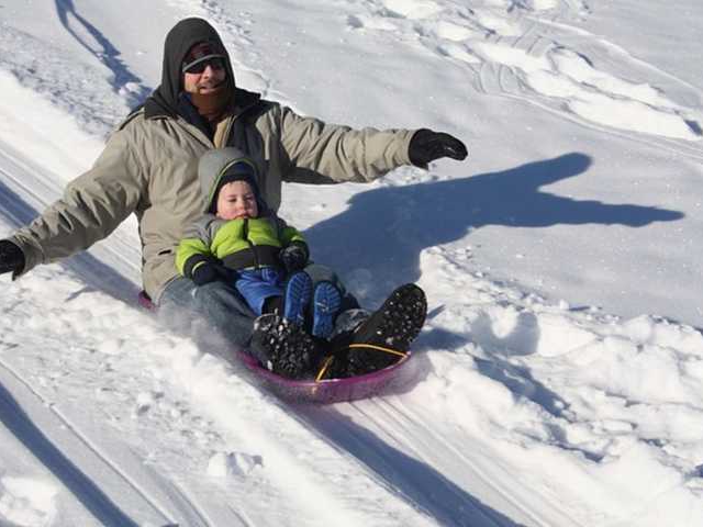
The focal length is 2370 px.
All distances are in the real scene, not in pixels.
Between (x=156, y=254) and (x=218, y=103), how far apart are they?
2.18 feet

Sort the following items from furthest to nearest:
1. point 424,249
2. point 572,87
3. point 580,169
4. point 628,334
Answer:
point 572,87 > point 580,169 > point 424,249 > point 628,334

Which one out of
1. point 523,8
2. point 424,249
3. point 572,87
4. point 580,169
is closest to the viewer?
point 424,249

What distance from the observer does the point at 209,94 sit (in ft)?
28.7

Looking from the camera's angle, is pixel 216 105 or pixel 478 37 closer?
pixel 216 105

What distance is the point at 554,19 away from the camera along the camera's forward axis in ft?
54.2

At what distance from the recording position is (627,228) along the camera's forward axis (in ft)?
34.4

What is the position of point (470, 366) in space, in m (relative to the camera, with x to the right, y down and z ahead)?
(0.38, 0.33, 7.52)

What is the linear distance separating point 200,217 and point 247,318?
1.02 metres

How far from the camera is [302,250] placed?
26.5 feet

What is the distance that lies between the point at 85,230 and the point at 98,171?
274mm

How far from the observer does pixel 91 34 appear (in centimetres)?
1518

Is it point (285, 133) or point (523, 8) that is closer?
point (285, 133)

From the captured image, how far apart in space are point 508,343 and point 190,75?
1.53 meters

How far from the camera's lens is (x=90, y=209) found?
8417mm

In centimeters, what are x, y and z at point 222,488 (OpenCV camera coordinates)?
(-34, 59, 628)

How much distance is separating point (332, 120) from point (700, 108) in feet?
7.22

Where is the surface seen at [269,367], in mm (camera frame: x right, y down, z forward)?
(-251, 318, 7282)

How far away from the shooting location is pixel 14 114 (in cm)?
1215

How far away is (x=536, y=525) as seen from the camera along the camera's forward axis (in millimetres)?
6253

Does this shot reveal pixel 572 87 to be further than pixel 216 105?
Yes

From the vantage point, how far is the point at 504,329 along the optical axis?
833 cm

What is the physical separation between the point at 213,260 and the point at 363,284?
1384 millimetres
